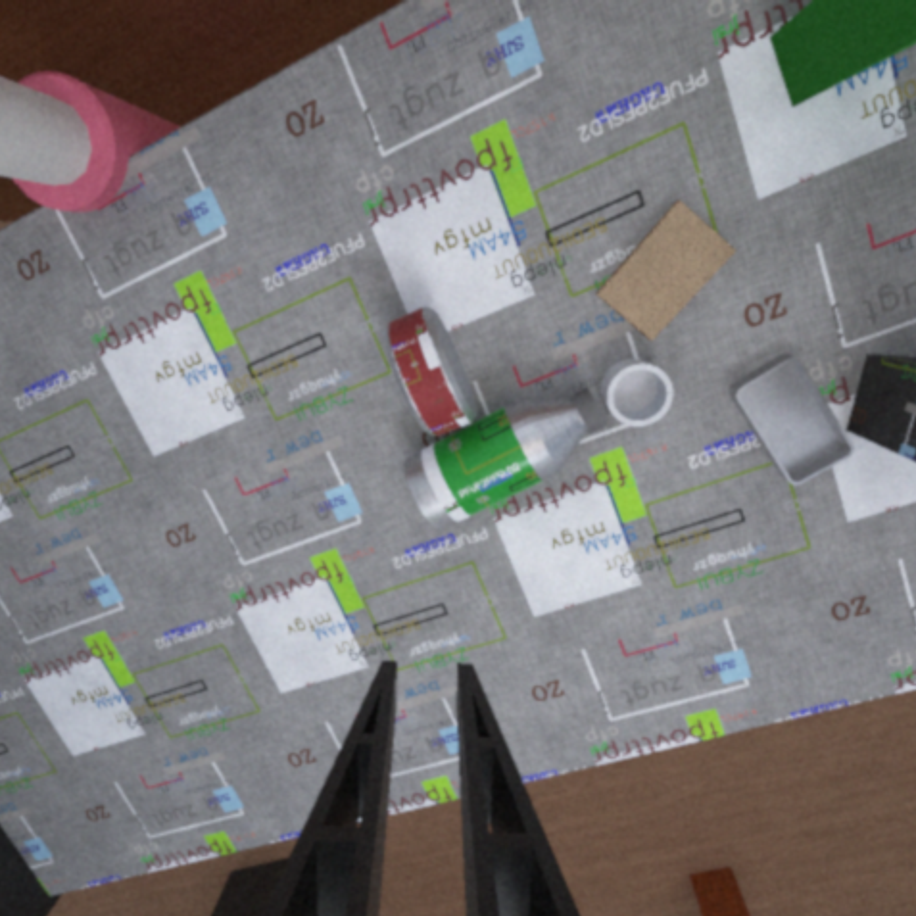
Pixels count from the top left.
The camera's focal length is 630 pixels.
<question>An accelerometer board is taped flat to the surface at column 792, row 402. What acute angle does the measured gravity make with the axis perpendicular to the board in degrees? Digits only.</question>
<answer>0</answer>
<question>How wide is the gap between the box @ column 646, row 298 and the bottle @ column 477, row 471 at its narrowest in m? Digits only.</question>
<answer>0.053</answer>
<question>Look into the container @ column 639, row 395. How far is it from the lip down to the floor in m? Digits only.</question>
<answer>0.025</answer>
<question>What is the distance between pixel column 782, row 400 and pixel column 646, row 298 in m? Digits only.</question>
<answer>0.125</answer>
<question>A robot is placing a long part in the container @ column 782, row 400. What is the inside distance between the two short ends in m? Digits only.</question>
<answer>0.081</answer>
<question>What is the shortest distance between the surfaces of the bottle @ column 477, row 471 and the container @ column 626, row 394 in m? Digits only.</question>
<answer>0.006</answer>
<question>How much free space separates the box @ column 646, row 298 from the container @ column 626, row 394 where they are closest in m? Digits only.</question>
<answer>0.015</answer>
